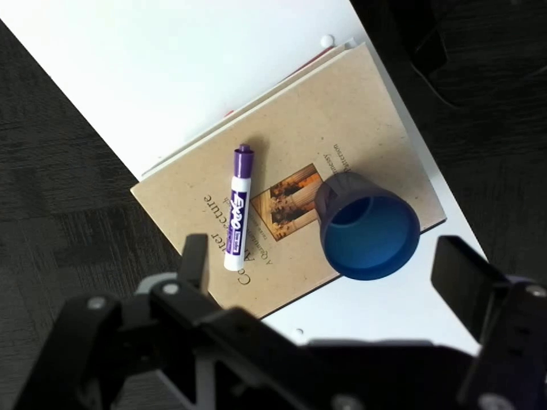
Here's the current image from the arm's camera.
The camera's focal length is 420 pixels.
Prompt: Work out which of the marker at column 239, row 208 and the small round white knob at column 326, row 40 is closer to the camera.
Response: Between the marker at column 239, row 208 and the small round white knob at column 326, row 40, the one closer to the camera is the marker.

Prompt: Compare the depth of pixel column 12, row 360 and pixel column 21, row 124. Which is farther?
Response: Of pixel column 12, row 360 and pixel column 21, row 124, the more distant from the viewpoint is pixel column 12, row 360.

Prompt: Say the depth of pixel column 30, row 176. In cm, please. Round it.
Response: Seen from the camera, pixel column 30, row 176 lies at a depth of 107 cm.

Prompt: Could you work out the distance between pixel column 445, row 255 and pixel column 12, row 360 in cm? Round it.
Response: Taking depth into account, pixel column 445, row 255 and pixel column 12, row 360 are 153 cm apart.

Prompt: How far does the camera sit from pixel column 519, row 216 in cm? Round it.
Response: From the lens, pixel column 519, row 216 is about 127 cm away.

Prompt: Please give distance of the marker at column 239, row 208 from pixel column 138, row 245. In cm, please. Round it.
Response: As the crow flies, the marker at column 239, row 208 to pixel column 138, row 245 is 89 cm.

